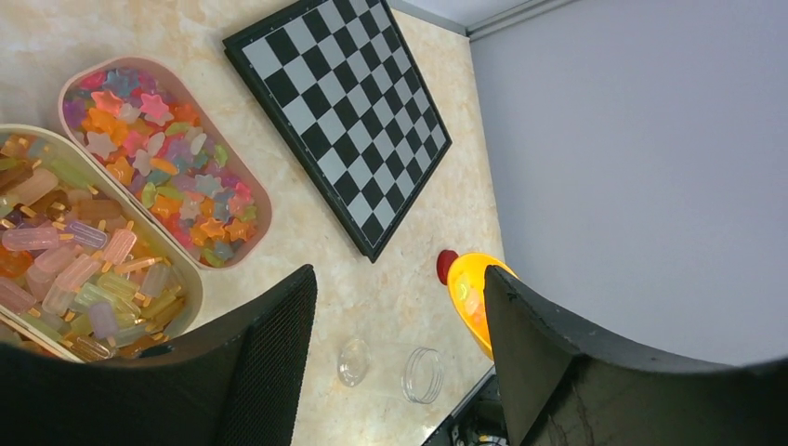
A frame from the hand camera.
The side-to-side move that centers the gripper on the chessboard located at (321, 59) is 0.101 m to the left.
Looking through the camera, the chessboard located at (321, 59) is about 0.504 m away.
